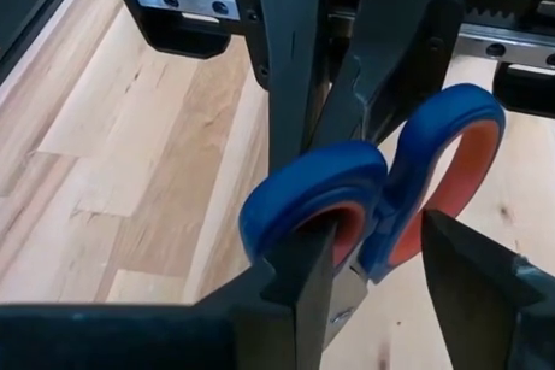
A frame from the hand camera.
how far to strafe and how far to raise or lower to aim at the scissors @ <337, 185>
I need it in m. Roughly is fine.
left by 0.01 metres, then up by 0.02 metres
